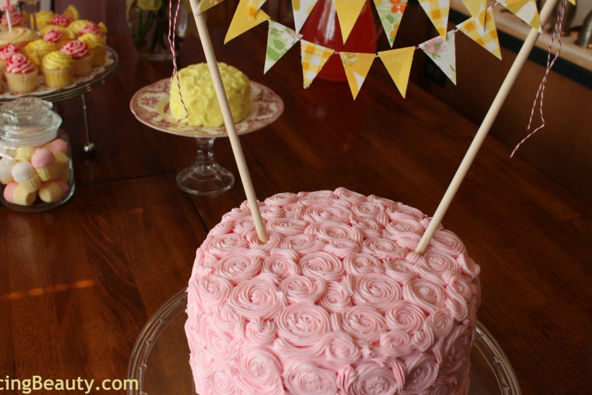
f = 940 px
I'm trying to tell which is farther from the camera, the red and white baker's twine at x=544, y=80 or the glass cake stand at x=203, y=136.
The glass cake stand is farther.

What is the distance between the camera and the tall wooden stick at x=224, y=105?
Its depth is about 78.6 centimeters.

I'd like the distance from the camera to the glass jar at x=32, y=156.
Close to 105.5 centimeters.

How far does the round layer cake at x=331, y=301 lie from the point of view of this shot?
77.5 centimeters, roughly.

Going by depth from the camera, is the surface at x=167, y=261 the nearer one relative to the surface at x=351, y=253? Return a boolean.
False

Is the separation between the surface at x=173, y=305 and the camera under 200 centimeters? Return a boolean.
True

Estimate how far from the lens the surface at x=549, y=292 is.
96.4 centimeters.

